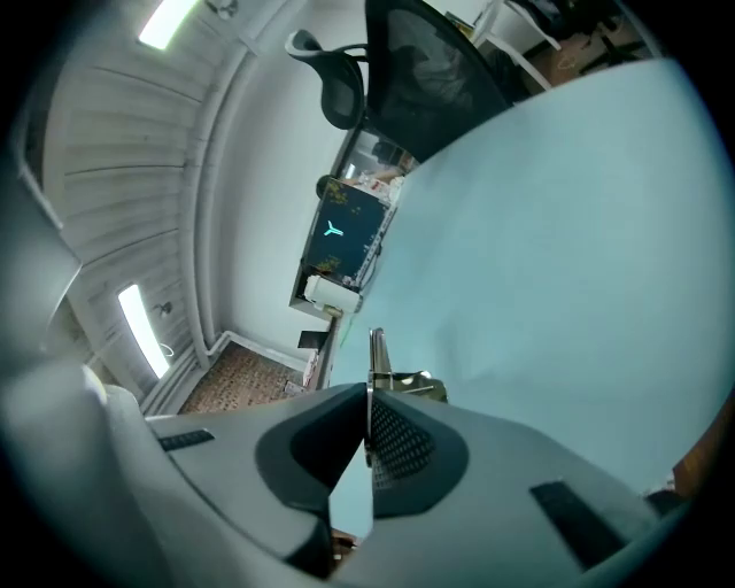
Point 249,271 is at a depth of 1.949 meters.
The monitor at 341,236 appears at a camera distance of 0.640 meters.
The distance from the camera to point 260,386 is 2.133 meters.
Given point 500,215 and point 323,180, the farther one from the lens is point 323,180.
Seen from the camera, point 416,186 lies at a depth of 0.460 meters.
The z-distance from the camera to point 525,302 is 0.095 meters.
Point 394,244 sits 0.469 meters from the camera.
